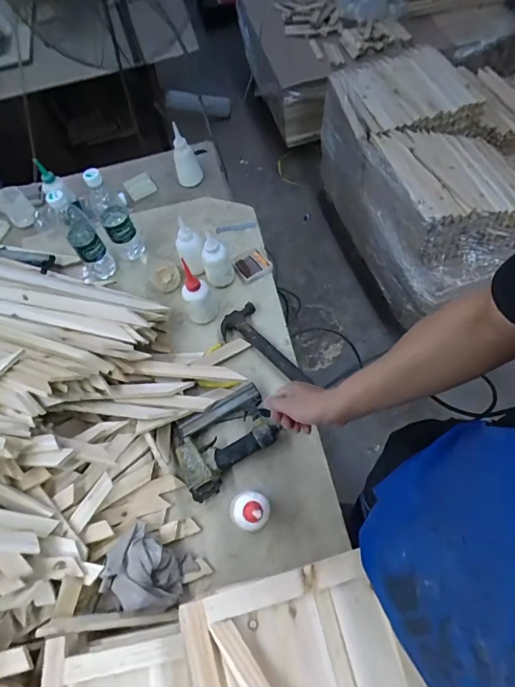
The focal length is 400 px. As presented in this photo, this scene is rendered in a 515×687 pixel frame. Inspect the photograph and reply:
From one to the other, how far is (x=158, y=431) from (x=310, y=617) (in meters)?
0.395

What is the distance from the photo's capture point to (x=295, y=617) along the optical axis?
18.31 inches

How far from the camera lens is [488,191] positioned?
3.828 ft

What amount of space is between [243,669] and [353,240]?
4.762 feet

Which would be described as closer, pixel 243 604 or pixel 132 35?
pixel 243 604

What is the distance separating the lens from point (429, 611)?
344 mm

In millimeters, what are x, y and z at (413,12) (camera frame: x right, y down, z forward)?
(723, -1536, 1867)

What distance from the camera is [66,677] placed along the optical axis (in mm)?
514

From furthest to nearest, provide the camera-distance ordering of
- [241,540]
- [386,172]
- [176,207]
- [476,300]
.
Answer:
[386,172] > [176,207] > [241,540] > [476,300]

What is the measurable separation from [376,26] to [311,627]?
2424mm

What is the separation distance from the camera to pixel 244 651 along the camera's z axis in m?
0.450

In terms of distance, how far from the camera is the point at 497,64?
5.525ft

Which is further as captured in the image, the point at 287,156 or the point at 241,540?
the point at 287,156

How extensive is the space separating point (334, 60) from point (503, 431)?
2338mm

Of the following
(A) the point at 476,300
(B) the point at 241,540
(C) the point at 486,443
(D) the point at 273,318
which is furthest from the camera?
(D) the point at 273,318

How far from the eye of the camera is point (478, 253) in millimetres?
1178

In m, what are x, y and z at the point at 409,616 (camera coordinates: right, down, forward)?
(0.139, 0.250, 0.368)

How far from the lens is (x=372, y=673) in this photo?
1.428 feet

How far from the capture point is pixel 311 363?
1.528 m

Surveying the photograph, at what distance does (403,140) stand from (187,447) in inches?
45.51

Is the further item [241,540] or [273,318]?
[273,318]

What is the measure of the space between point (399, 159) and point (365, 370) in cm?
95.0

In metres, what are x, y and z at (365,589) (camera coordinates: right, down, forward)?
(0.125, 0.283, 0.463)
